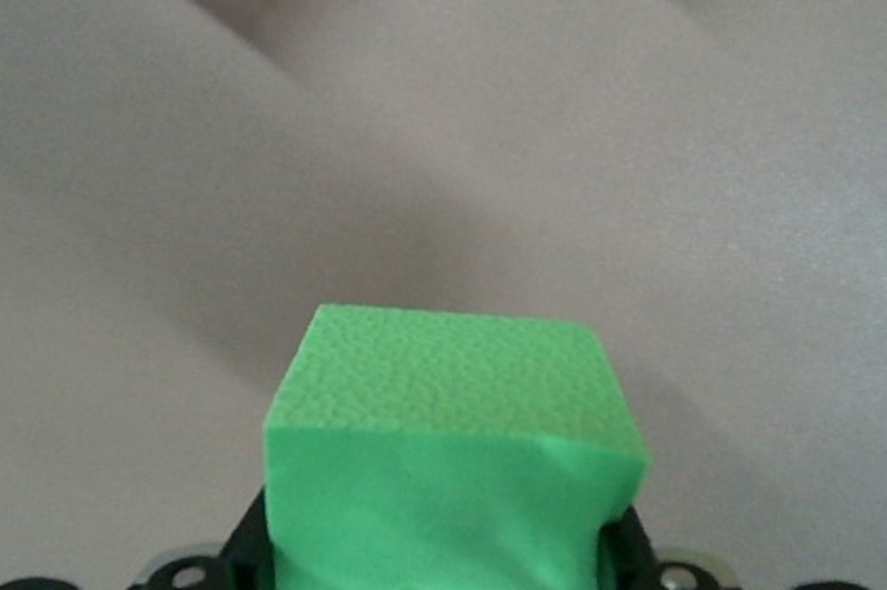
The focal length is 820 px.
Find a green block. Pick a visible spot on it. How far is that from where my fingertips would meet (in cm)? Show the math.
Where the fingertips would meet: at (447, 535), depth ≈ 16.4 cm
Green block: at (457, 454), depth ≈ 12.5 cm
Ahead = object depth - fingertip depth = 12.5 - 16.4 = -3.9 cm
Right of the fingertips ≈ 0.4 cm
Down from the fingertips ≈ -2.7 cm
Straight-line distance = sqrt(ahead^2 + right^2 + down^2) = sqrt((-3.9)^2 + 0.4^2 + (-2.7)^2) = 4.8 cm
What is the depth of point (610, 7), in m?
0.228
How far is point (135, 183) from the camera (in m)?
0.244
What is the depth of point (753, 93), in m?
0.229
